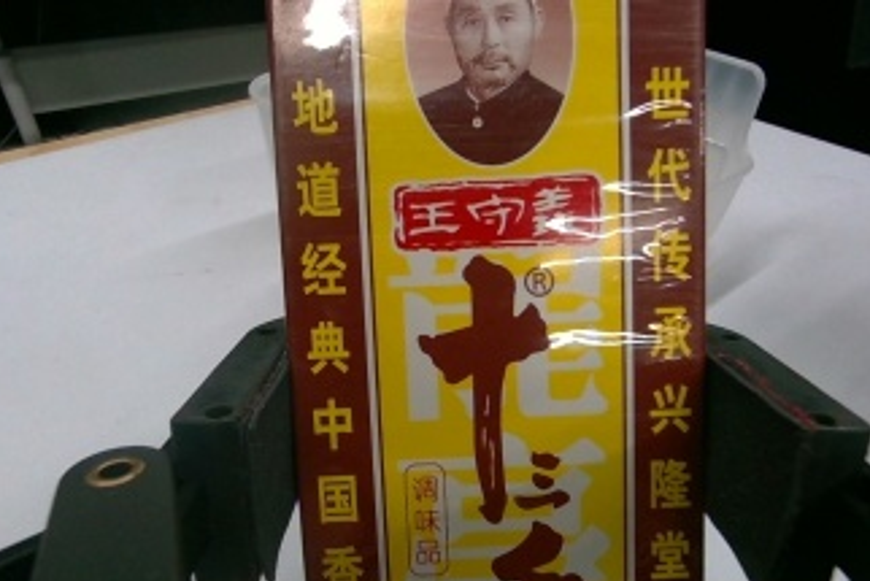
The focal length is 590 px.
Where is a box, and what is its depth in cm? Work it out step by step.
Position in the image: (493, 228)
Edges: (290, 324), (703, 324)
Apparent span = 703 − 290 = 413 px
Physical span ≈ 5.3 cm
Depth = focal length × physical span / apparent span = 590 × 5.3 / 413 = 7.6 cm
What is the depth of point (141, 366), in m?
0.25
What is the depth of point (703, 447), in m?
0.08
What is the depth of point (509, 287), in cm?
7.4
